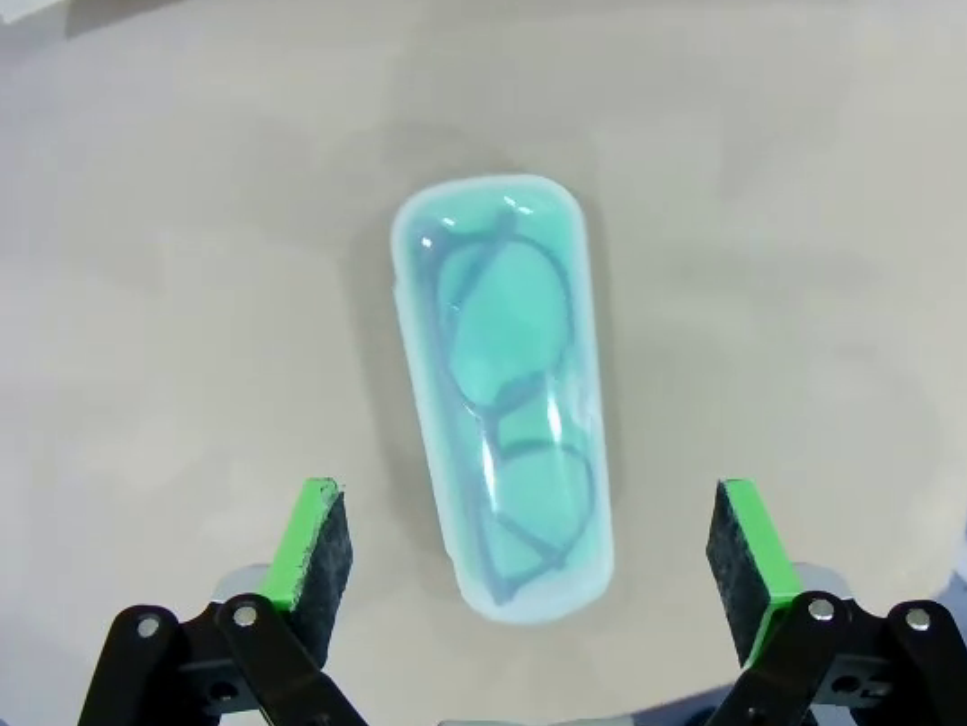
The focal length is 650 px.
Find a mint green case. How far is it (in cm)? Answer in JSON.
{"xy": [490, 251], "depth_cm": 20.0}
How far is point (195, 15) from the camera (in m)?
0.174
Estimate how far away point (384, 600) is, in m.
0.249
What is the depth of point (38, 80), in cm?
16.4
